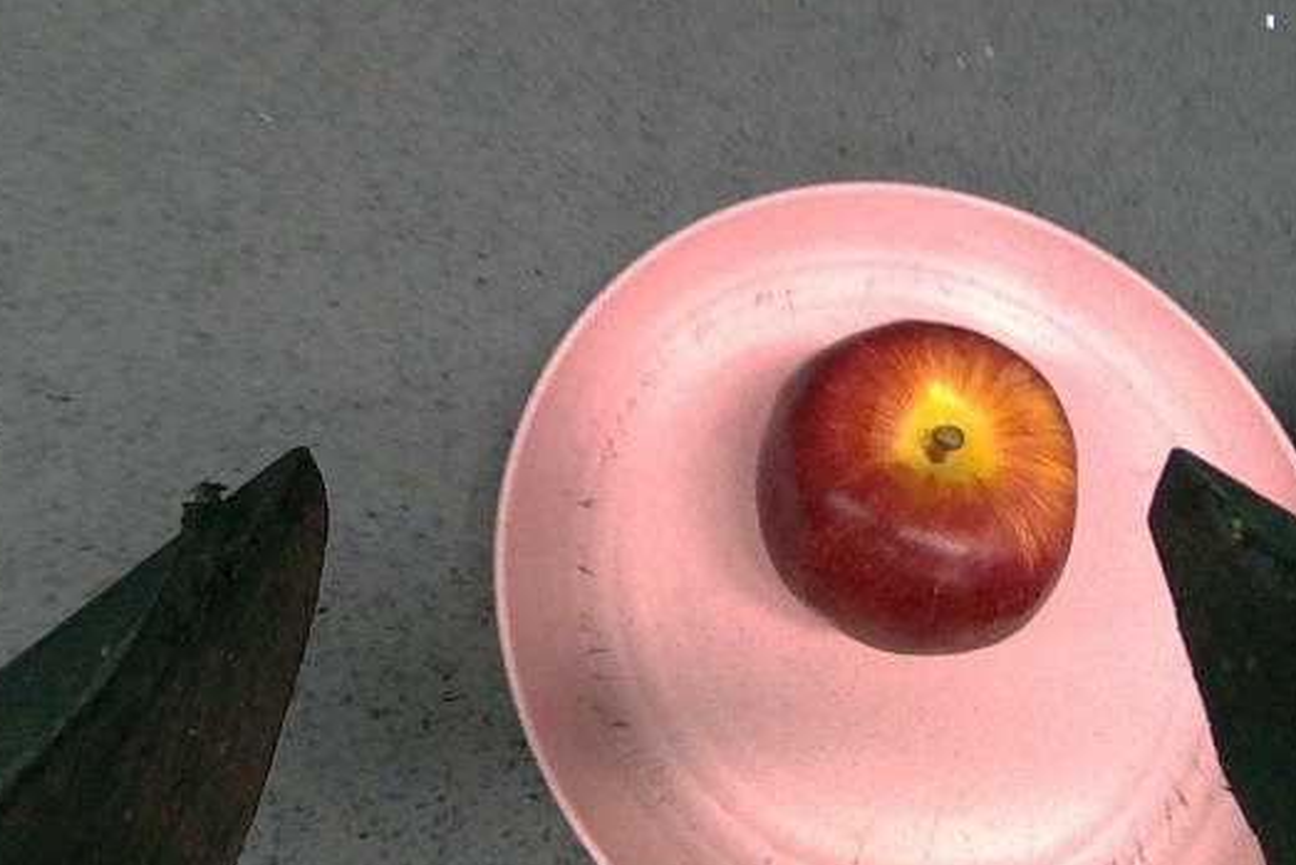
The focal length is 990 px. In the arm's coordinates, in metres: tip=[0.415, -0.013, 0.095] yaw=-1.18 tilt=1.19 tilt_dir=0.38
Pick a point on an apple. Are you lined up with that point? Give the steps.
Apple: at (920, 449)
Where the gripper would land if it went straight down: (646, 818)
Error right in the picture ≈ 0.057 m
Error up in the picture ≈ 0.063 m
Picture right, in the arm's axes = (cos(yaw), sin(yaw)) = (cos(-1.18), sin(-1.18)) = (0.381, -0.925)
Picture up, in the arm's axes = (-sin(yaw), cos(yaw)) = (0.925, 0.381)
Move = error right × picture right + error up × picture up = 0.057 × (0.381, -0.925) + 0.063 × (0.925, 0.381) = (0.080, -0.029) m
New position = tip + move = (0.415, -0.013) + (0.080, -0.029) = (0.495, -0.042) m
Length of the move = √(0.080² + (-0.029)²) = 0.085 m
Lined up (within 0.02 m)? 0.085 ≥ 0.02, so no
